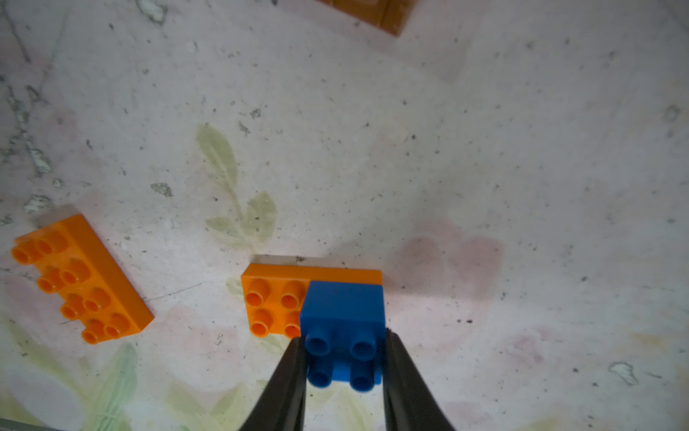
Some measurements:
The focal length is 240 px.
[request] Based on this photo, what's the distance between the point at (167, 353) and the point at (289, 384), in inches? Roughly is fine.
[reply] 5 inches
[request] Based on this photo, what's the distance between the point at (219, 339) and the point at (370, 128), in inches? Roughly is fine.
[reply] 5 inches
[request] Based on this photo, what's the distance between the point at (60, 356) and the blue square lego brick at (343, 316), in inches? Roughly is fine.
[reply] 8 inches
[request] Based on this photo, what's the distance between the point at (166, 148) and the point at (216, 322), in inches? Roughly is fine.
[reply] 3 inches
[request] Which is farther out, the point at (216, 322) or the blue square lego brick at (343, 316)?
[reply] The point at (216, 322)
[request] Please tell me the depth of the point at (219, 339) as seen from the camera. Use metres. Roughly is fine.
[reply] 0.14 metres
